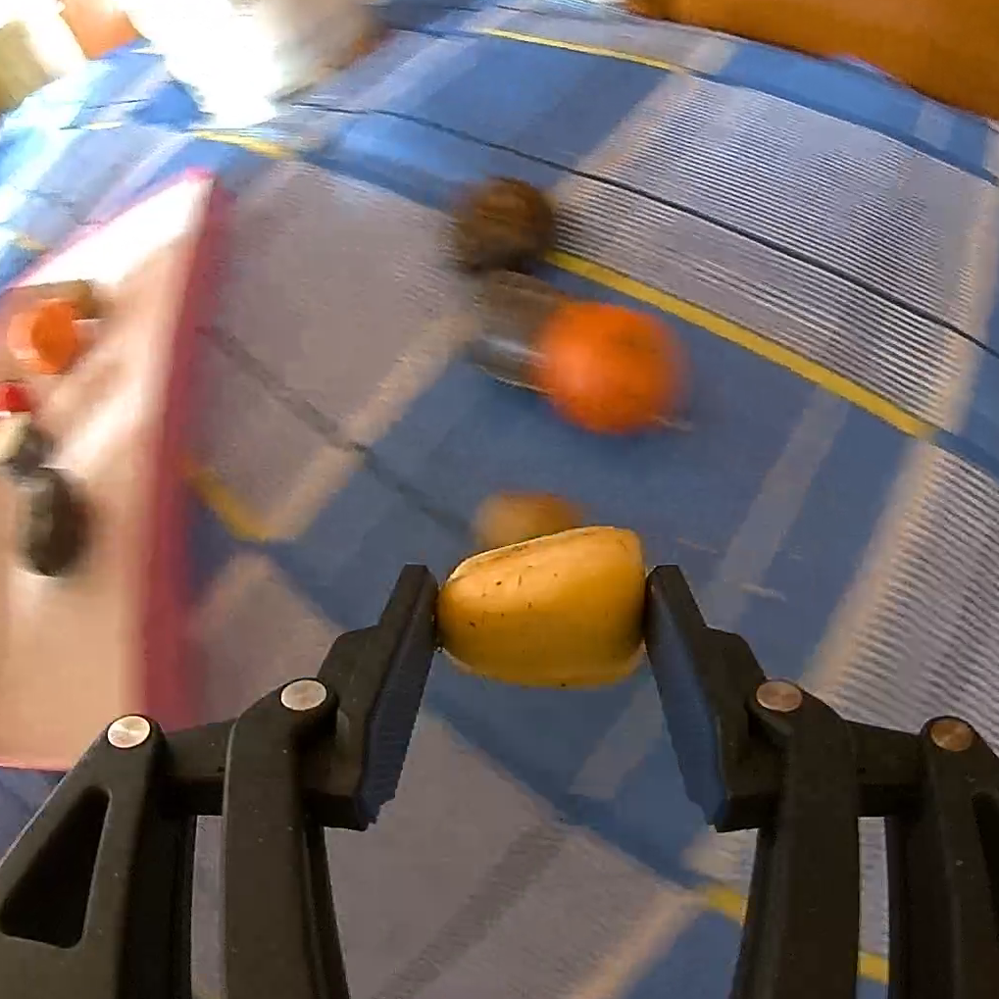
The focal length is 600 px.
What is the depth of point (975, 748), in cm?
5.6
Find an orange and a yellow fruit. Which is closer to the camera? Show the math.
Orange: at (609, 360), depth ≈ 17.2 cm
Yellow fruit: at (554, 608), depth ≈ 10.2 cm
Depths: 10.2 < 17.2
Closer: yellow fruit
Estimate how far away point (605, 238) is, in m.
0.234
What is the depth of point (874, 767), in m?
0.062
